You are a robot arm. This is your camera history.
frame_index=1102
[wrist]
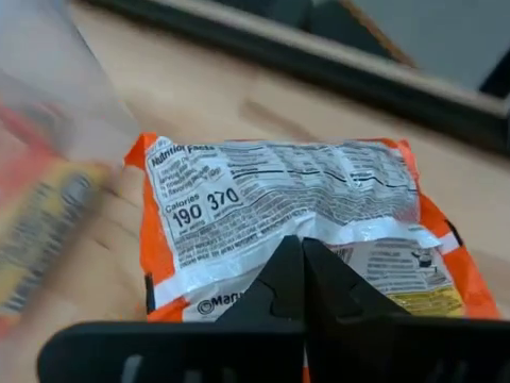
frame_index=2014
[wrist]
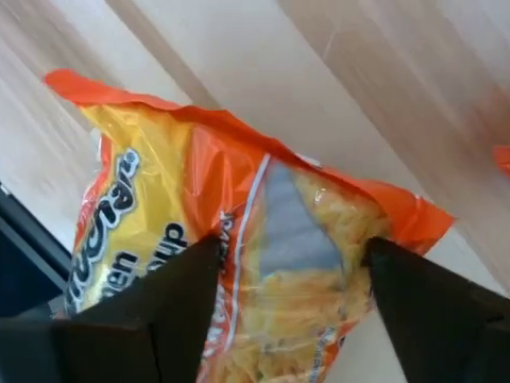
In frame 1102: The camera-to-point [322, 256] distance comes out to 9 cm.
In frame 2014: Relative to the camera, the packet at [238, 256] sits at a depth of 9 cm.
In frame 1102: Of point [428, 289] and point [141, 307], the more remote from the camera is point [141, 307].
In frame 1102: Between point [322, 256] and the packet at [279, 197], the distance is 3 cm.
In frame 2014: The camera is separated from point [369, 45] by 10 cm.
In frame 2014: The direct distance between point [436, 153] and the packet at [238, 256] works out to 7 cm.
